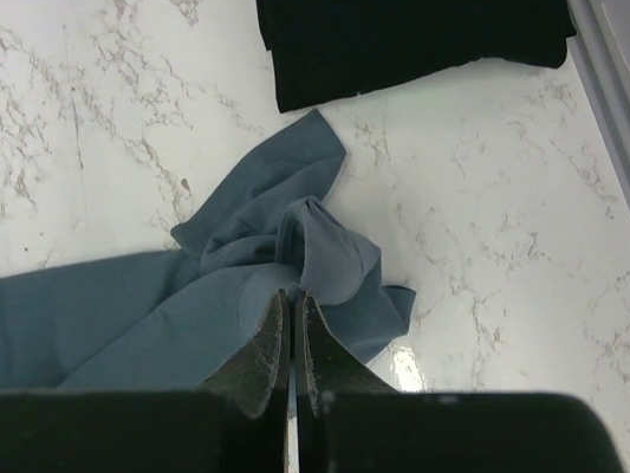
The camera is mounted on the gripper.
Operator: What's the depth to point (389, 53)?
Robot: 43 cm
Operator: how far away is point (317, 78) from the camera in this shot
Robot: 45 cm
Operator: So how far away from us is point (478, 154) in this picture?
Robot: 45 cm
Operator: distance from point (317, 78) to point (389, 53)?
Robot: 7 cm
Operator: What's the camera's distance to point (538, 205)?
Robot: 43 cm
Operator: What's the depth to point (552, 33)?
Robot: 42 cm
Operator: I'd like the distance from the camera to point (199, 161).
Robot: 48 cm
